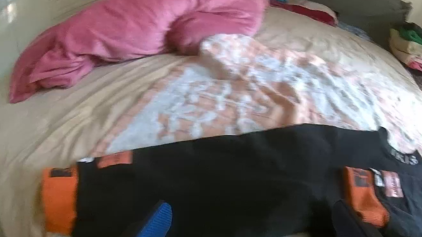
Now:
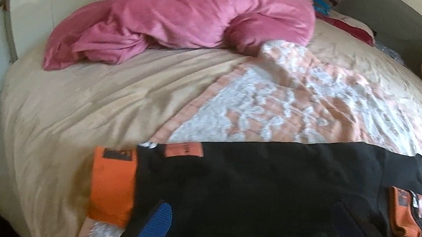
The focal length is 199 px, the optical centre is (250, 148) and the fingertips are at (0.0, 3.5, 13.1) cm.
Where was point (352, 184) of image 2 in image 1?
[290, 171]
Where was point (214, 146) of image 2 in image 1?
[142, 151]
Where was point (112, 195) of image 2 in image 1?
[60, 209]
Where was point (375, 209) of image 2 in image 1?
[319, 196]
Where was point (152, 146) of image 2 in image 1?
[89, 160]
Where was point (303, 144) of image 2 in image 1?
[233, 135]
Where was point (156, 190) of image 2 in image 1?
[94, 200]
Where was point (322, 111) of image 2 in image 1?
[260, 98]
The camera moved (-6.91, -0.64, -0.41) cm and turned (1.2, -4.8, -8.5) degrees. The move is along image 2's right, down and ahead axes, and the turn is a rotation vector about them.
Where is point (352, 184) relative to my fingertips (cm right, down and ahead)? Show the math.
Same point in image 1: (290, 171)
Lens distortion: too large to triangulate
Depth by eye ≈ 22.4 cm
Right of the camera ≈ 12.9 cm
Down from the camera ≈ 4.5 cm
Offset = (right, down, depth) - fingertips = (12.9, 4.5, 22.4) - (0.0, 3.5, 13.1) = (12.9, 1.0, 9.3) cm
Between the fingers? no
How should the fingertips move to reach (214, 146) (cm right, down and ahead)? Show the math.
Same point in image 1: (142, 151)
Lens distortion: too large to triangulate
Depth by eye ≈ 23.1 cm
Right of the camera = (x - centre x) · depth / focal length = (214 - 250) · 23.1 / 199 = -4.2 cm
Down from the camera = (y - centre y) · depth / focal length = (146 - 148) · 23.1 / 199 = -0.2 cm
Offset = (right, down, depth) - fingertips = (-4.2, -0.2, 23.1) - (0.0, 3.5, 13.1) = (-4.2, -3.7, 10.0) cm
Between the fingers? no
